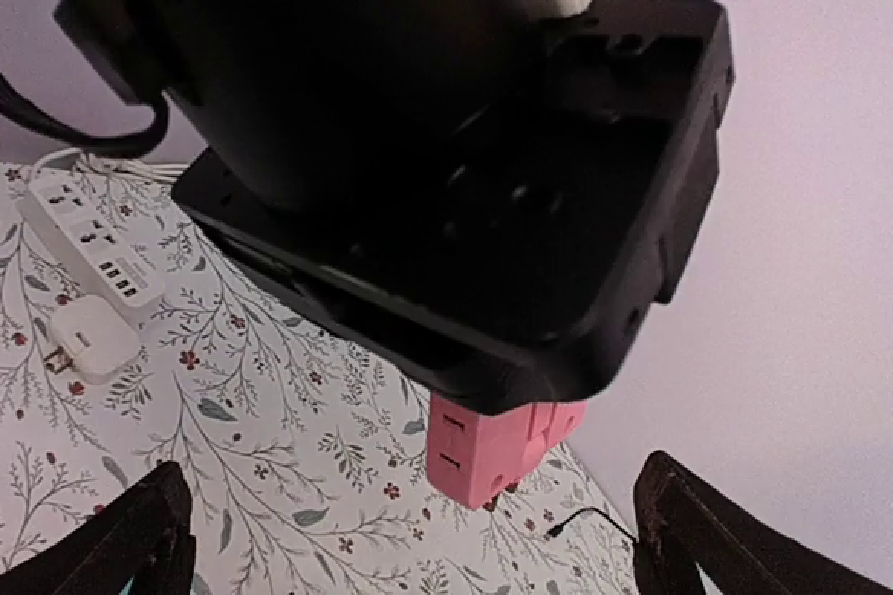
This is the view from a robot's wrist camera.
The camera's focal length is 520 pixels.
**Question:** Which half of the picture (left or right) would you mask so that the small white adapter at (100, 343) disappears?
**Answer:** left

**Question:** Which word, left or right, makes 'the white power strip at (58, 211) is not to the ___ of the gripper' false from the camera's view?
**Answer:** left

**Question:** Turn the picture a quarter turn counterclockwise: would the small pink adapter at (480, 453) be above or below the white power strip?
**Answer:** above

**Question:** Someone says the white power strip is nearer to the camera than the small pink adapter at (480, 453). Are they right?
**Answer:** no

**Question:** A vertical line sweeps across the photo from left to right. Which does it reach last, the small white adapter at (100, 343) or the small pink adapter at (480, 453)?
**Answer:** the small pink adapter

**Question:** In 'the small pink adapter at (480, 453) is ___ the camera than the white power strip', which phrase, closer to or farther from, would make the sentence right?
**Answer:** closer to

